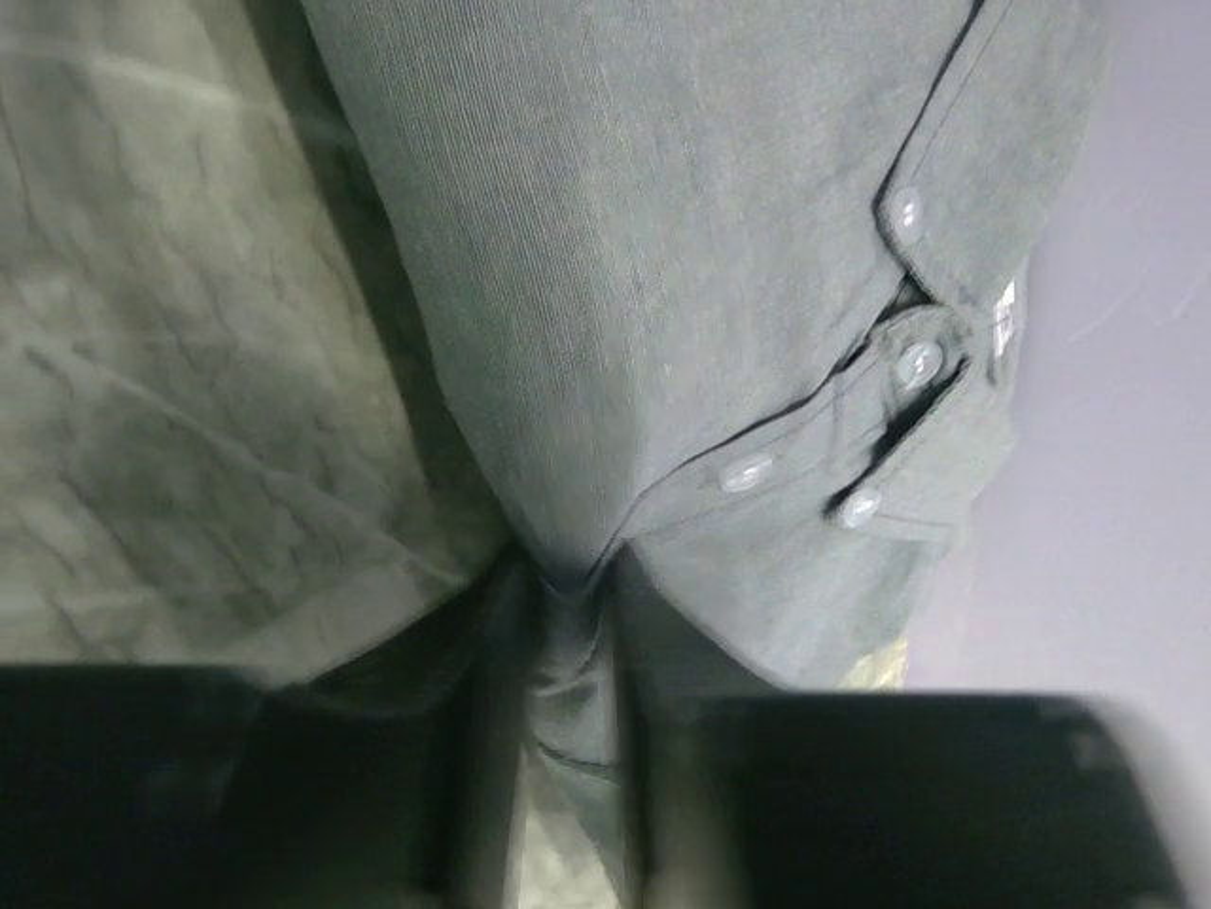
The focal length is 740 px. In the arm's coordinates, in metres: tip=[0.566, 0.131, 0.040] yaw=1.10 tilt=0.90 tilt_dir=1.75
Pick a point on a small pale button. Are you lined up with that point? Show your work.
Small pale button: at (742, 474)
Spot straight below the gripper: (512, 515)
Offset right in the image ≈ 0.032 m
Offset up in the image ≈ 0.012 m
Image right, in the arm's axes = (cos(yaw), sin(yaw)) = (cos(1.10), sin(1.10)) = (0.454, 0.891)
Image up, in the arm's axes = (-sin(yaw), cos(yaw)) = (-0.891, 0.454)
Move = offset right * image right + offset up * image up = 0.032 * (0.454, 0.891) + 0.012 * (-0.891, 0.454) = (0.004, 0.034) m
Goal = tip + move = (0.566, 0.131) + (0.004, 0.034) = (0.570, 0.165) m
Length of the move = sqrt(0.004^2 + 0.034^2) = 0.034 m
Lined up (within 0.02 m)? 0.034 >= 0.02, so no
